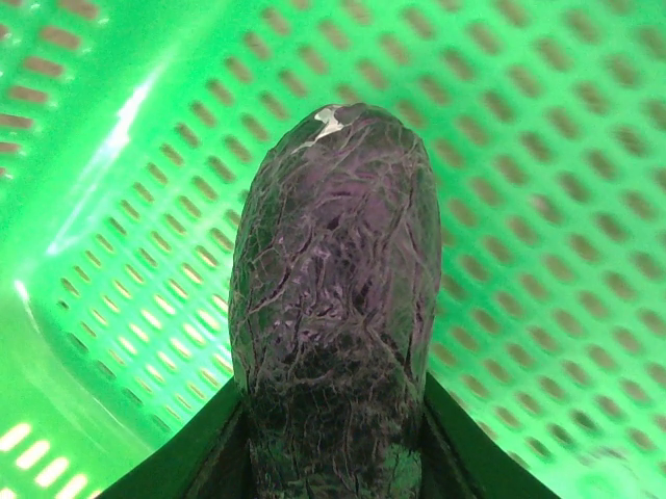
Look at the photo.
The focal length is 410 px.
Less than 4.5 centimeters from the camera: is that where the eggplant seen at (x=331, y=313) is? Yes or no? No
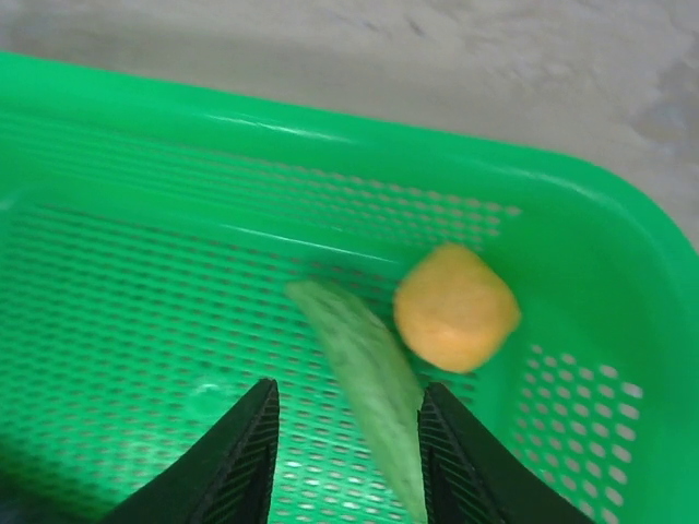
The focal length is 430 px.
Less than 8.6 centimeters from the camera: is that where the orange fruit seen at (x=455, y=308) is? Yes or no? No
